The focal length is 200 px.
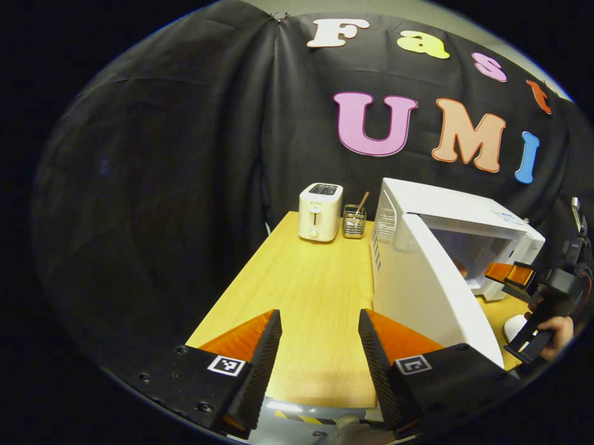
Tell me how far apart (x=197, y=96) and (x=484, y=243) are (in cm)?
93.4

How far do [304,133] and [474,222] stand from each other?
68.3 cm

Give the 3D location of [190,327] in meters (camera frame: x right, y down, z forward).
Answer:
(-0.381, 0.398, 0.513)

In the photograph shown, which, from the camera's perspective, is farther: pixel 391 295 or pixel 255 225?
pixel 255 225

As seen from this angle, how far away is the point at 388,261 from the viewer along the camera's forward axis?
336 millimetres

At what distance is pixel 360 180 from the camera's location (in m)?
0.736

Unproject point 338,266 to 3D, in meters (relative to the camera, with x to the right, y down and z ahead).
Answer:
(0.108, 0.133, 0.499)

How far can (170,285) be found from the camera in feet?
1.494

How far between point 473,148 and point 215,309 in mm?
1001

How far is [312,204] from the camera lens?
1.847 feet

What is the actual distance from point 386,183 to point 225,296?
49.2 centimetres

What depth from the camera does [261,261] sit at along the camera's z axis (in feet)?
1.666

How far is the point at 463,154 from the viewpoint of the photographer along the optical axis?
1.674 ft

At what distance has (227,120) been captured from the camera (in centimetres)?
57.3

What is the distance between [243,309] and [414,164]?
0.768m

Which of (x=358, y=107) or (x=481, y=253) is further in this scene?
(x=358, y=107)

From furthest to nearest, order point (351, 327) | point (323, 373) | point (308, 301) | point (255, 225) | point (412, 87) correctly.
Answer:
1. point (255, 225)
2. point (412, 87)
3. point (308, 301)
4. point (351, 327)
5. point (323, 373)

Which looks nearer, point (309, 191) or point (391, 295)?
point (391, 295)

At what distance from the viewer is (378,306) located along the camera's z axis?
32.9 cm

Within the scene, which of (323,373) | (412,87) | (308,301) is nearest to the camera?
(323,373)

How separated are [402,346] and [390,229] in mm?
314

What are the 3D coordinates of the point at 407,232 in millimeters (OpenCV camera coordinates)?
(160, 16, 255)

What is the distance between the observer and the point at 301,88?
629 millimetres
